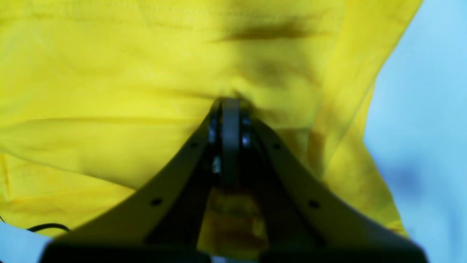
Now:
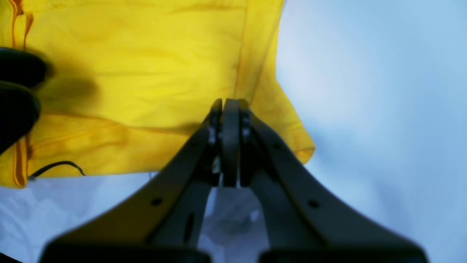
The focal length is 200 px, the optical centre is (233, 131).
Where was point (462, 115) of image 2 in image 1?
out of view
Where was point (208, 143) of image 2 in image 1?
on the gripper
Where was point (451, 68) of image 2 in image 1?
out of view
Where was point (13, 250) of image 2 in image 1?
out of view
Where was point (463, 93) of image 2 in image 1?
out of view
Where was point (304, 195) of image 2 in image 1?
on the gripper
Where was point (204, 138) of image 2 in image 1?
on the gripper
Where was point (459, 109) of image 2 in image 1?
out of view
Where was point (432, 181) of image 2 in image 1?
out of view
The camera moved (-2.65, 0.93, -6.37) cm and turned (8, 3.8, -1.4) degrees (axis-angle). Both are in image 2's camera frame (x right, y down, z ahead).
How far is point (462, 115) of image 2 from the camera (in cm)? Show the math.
Match in image 1: out of view, so can't triangulate
Depth by eye: about 16.0 cm
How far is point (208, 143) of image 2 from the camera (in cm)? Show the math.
Match in image 1: it moves with the camera, so can't triangulate
Depth by eye: about 8.7 cm
